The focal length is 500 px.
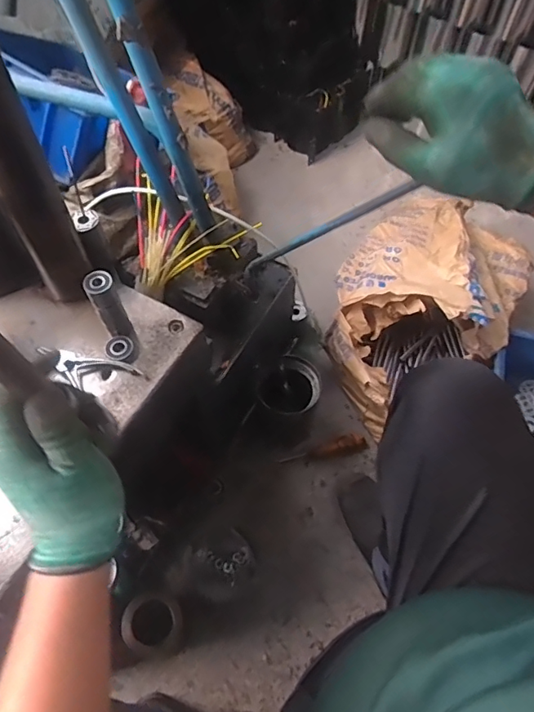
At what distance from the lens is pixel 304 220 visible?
1.24 meters

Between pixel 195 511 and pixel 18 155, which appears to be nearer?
pixel 18 155

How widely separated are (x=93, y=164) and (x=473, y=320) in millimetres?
713

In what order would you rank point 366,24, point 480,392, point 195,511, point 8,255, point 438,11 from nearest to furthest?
1. point 480,392
2. point 8,255
3. point 195,511
4. point 438,11
5. point 366,24

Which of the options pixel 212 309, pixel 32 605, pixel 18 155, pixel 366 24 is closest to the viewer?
pixel 32 605

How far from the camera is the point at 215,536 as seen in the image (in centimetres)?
91.1

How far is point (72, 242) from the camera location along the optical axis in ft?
1.95

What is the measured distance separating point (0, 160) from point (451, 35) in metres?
1.27

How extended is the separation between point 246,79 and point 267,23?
0.15m

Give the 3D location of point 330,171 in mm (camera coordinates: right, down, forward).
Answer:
(182, -533, 1436)

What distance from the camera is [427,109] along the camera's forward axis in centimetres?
36.2

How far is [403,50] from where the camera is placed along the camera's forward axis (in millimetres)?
1404

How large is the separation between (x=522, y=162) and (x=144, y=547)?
0.82 m

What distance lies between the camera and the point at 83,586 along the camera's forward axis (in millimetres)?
345

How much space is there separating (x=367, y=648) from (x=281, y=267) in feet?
2.06

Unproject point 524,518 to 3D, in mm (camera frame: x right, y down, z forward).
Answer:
(256, 161, 495)

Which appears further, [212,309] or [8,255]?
[212,309]

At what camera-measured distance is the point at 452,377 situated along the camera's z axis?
54.4cm

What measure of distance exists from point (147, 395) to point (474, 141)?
421mm

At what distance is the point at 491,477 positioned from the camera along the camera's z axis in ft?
1.64

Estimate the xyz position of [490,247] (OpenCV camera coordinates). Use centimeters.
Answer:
(48.4, -23.4, 107.9)

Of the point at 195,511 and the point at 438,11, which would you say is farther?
the point at 438,11

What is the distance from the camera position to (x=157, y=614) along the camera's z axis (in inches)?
29.11
